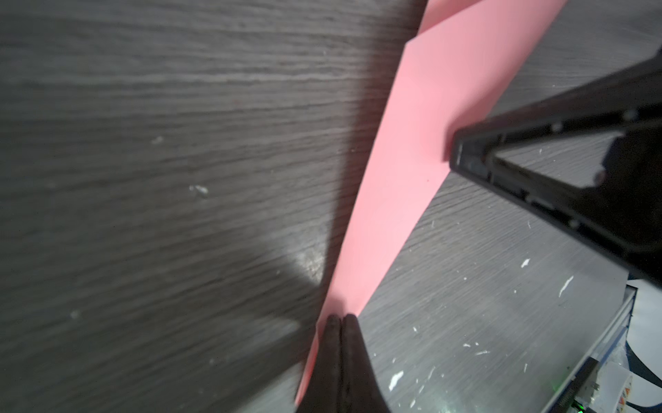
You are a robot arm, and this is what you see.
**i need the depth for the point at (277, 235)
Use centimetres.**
8.0

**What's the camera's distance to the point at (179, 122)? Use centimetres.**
6.1

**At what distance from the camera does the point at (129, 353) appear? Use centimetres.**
6.5

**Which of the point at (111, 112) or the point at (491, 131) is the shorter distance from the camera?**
point at (111, 112)

